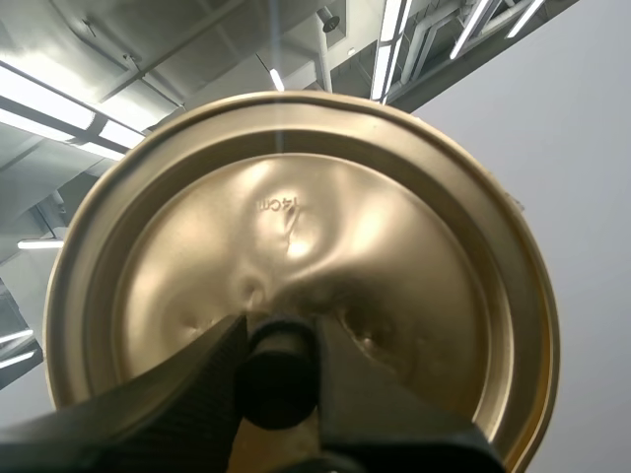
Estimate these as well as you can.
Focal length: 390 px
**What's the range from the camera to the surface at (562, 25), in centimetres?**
The surface at (562, 25) sits about 39.1 centimetres away.

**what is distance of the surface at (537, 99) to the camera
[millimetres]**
Roughly 393 millimetres.

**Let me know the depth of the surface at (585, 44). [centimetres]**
The surface at (585, 44) sits about 38.8 centimetres away.

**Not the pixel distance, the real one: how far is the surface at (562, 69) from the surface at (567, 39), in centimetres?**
roughly 3.1 centimetres

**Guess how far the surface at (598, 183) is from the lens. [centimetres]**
Roughly 37.4 centimetres.

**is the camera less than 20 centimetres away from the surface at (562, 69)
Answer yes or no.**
no

